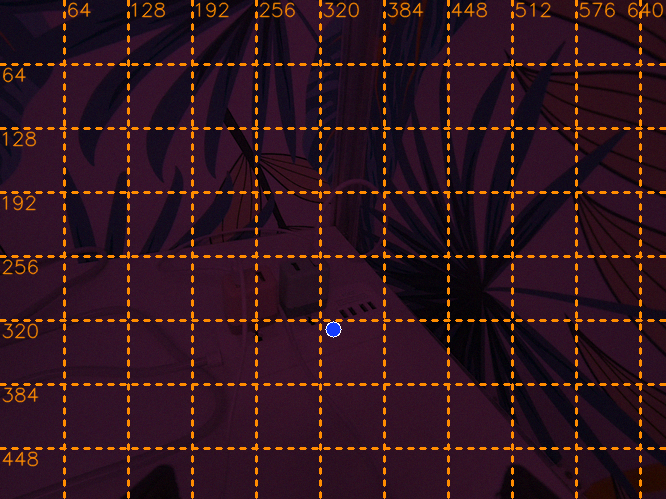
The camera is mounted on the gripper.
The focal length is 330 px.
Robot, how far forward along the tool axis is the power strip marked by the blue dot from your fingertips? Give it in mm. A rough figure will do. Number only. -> 203
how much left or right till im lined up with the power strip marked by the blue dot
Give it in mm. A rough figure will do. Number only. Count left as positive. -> +7
